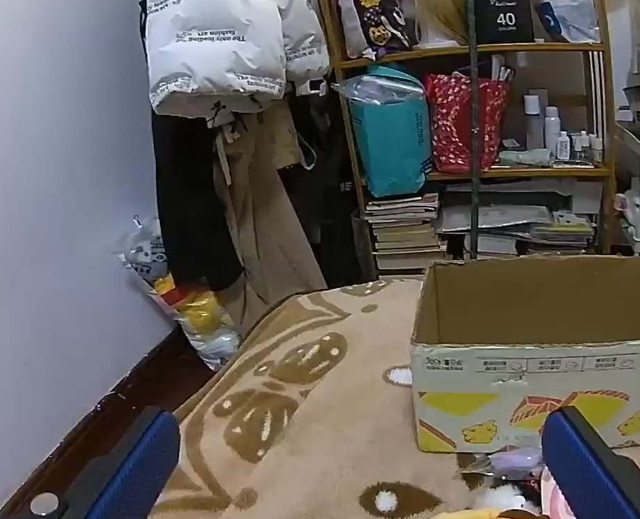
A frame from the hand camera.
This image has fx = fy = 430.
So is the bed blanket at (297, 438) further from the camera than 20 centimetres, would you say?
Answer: yes
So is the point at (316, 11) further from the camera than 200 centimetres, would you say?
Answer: no
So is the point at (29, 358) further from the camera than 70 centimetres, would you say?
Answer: yes
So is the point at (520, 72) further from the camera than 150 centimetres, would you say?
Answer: no
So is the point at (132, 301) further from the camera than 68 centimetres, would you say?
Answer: yes
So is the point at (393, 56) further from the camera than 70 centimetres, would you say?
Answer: yes
